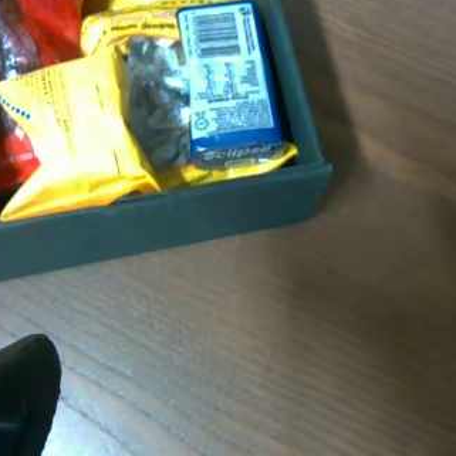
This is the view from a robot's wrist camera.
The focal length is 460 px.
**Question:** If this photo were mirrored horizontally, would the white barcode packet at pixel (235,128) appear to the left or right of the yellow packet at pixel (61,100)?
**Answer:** left

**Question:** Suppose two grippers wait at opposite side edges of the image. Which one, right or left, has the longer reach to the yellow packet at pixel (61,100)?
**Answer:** right

